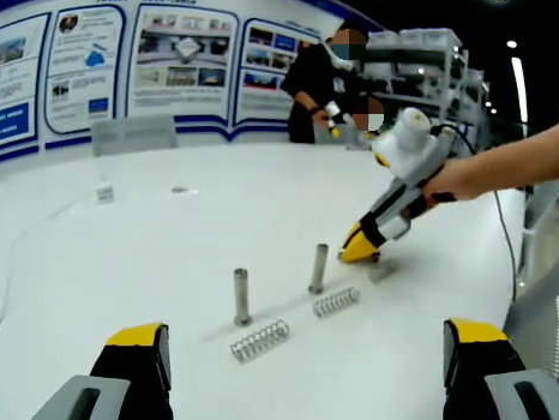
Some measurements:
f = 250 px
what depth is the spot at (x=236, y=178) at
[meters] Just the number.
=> 0.655
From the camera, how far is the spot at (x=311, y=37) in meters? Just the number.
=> 2.330
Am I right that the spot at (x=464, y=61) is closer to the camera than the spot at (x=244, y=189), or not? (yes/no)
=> no
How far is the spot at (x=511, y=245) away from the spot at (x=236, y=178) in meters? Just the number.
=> 0.689
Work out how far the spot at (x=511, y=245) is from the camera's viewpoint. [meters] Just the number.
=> 0.373
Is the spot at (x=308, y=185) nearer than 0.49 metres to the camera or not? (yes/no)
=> no
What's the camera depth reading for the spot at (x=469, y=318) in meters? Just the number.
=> 0.213
